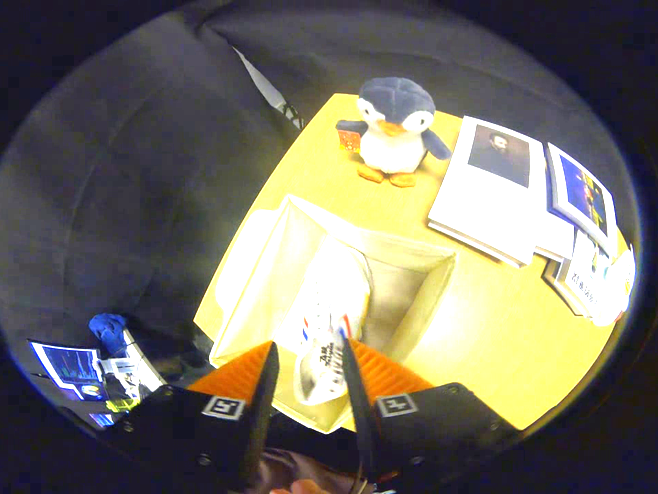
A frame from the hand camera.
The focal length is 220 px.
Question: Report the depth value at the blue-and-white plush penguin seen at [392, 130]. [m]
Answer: 0.244 meters

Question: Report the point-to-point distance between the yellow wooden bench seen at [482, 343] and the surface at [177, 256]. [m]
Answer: 0.980 meters

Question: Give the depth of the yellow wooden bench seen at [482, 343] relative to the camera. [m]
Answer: 0.280 meters

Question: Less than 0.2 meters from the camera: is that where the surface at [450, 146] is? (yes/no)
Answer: no

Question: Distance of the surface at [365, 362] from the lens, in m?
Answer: 0.108 meters

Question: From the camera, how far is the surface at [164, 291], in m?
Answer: 0.737 meters

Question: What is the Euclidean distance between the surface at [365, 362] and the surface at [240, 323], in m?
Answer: 0.209 meters

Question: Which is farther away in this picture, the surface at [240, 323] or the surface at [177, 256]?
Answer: the surface at [177, 256]

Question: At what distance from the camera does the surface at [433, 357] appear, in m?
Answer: 0.300 meters

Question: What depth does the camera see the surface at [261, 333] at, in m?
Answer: 0.326 meters

